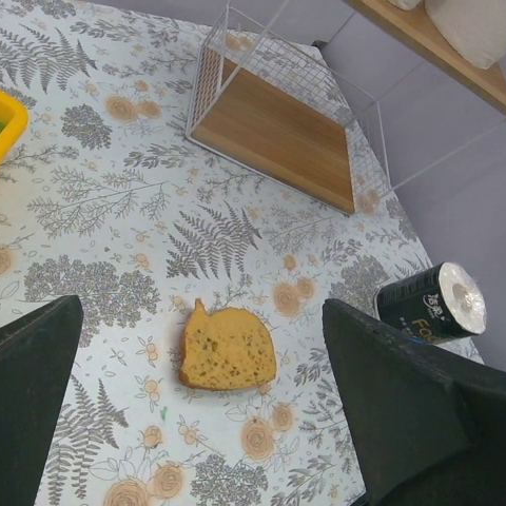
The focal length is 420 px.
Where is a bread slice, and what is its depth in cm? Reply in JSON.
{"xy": [228, 347], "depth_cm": 41.9}
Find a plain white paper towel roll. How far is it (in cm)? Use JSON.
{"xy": [483, 28], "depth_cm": 42.0}
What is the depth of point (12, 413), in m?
0.10
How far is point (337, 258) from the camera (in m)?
0.60
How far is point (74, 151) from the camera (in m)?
0.45
